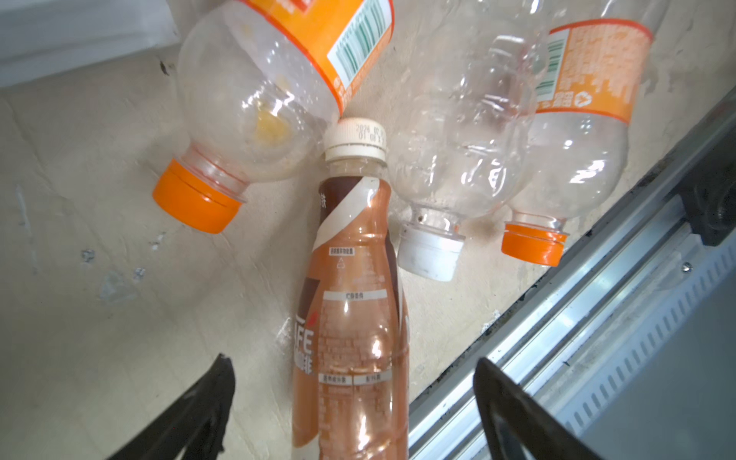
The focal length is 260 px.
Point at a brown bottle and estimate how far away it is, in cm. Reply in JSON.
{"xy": [350, 318], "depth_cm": 10.9}
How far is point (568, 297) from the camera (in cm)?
20.9
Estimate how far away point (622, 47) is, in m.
0.120
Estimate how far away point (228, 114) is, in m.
0.088
